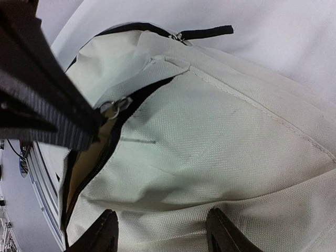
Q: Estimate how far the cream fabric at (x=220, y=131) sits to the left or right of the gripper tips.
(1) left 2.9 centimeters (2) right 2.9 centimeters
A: (2)
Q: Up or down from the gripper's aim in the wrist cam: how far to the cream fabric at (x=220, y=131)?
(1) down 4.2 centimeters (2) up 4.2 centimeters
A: (2)
